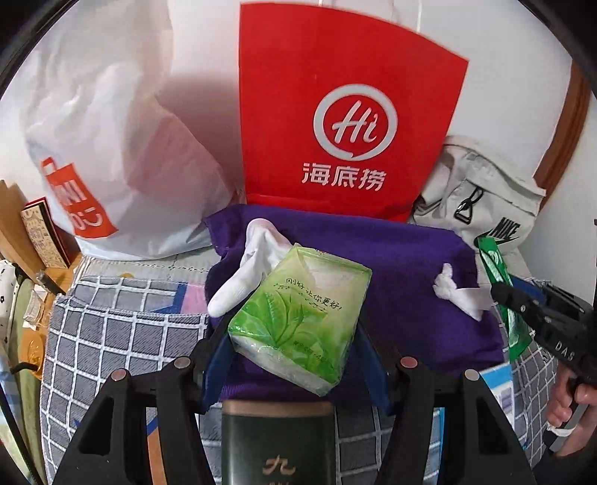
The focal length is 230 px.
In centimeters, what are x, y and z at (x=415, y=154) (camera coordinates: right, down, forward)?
(13.7, -11.9, 21.4)

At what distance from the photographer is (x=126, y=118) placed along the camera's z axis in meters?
0.105

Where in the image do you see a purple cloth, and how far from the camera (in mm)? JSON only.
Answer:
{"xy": [403, 299], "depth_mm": 256}

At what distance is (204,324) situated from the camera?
0.218 m

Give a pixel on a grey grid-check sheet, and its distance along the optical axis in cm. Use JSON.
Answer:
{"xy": [112, 336], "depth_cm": 18.9}

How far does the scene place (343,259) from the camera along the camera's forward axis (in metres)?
0.124

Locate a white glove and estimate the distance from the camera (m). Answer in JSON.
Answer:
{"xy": [254, 261], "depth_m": 0.207}

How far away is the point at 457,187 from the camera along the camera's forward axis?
10.50 inches

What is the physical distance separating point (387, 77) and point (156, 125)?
0.208 m

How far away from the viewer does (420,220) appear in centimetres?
33.9

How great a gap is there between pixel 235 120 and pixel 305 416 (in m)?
0.350

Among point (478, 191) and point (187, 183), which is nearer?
point (187, 183)

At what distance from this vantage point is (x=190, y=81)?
220 millimetres

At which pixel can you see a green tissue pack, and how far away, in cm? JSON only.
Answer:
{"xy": [299, 321], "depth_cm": 9.8}

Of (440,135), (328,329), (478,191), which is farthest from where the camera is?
(478,191)

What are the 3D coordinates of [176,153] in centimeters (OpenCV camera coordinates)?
(-11.0, -9.8, 17.6)

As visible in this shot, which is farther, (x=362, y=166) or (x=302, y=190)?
(x=302, y=190)

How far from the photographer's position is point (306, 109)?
0.596 feet

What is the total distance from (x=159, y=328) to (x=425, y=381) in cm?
24.4

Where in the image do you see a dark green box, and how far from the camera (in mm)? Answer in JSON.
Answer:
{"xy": [278, 440], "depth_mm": 116}

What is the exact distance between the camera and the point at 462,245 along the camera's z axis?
278 millimetres

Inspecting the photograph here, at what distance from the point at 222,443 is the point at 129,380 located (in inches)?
3.90

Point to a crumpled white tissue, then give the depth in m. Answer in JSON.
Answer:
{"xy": [459, 295], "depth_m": 0.241}
